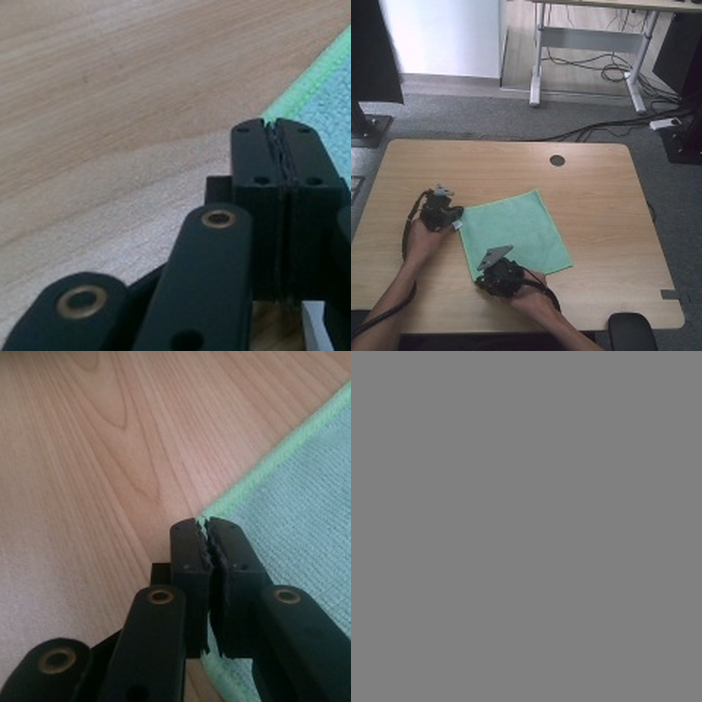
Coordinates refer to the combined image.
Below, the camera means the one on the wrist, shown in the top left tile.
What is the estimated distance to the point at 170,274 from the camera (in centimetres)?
6.3

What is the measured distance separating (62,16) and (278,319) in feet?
0.366

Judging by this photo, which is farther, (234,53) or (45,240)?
(234,53)

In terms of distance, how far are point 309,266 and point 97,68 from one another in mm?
87

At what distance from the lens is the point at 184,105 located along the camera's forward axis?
12.4 cm

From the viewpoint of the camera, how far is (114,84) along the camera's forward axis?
12.7 centimetres

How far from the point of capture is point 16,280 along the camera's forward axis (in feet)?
0.347

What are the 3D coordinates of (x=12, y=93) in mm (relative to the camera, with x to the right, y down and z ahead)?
(-46, -24, 127)

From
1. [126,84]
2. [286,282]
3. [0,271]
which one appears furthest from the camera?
[126,84]

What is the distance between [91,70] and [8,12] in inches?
1.38

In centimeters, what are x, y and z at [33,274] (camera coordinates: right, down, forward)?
(-3.3, 2.3, 10.6)

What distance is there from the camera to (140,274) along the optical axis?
4.13 inches

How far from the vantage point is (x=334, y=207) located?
2.95 inches

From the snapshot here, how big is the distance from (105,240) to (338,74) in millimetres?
86

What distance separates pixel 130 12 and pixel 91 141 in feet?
0.158

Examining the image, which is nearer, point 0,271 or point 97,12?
point 0,271

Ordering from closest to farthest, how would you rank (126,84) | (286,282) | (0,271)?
(286,282) < (0,271) < (126,84)

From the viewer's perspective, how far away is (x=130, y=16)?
138 mm

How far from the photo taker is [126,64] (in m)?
0.130

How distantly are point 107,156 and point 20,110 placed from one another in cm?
2.9

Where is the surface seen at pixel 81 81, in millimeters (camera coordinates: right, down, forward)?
(-27, -28, 128)

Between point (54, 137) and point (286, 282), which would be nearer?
point (286, 282)

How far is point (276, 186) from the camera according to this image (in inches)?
3.00
